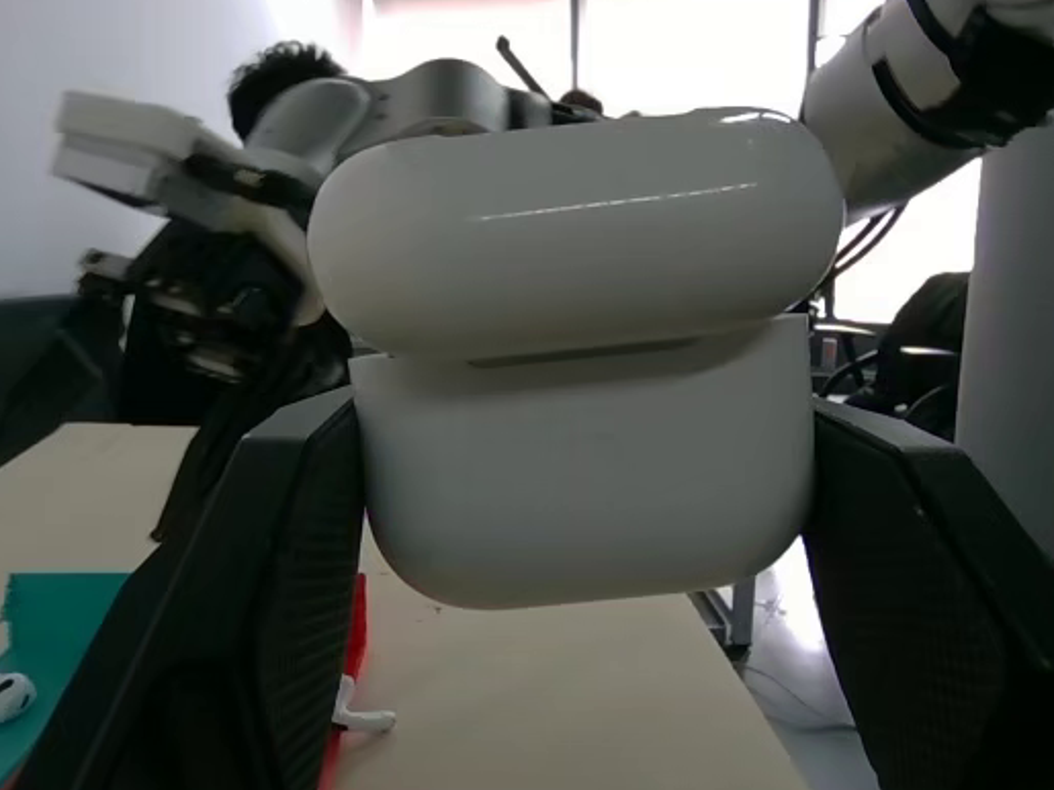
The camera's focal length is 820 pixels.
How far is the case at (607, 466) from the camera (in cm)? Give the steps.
Real size ≈ 4.9 cm
Endpoints: (368, 491), (812, 446)
Size in pixels = √((812 - 368)² + (491 - 446)²) = 446 px
Distance from the camera = focal length × real size / size in pixels = 820 × 4.9 / 446 = 9.0 cm
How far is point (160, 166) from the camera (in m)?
0.205
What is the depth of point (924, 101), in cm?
30.7
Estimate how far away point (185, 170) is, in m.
0.211
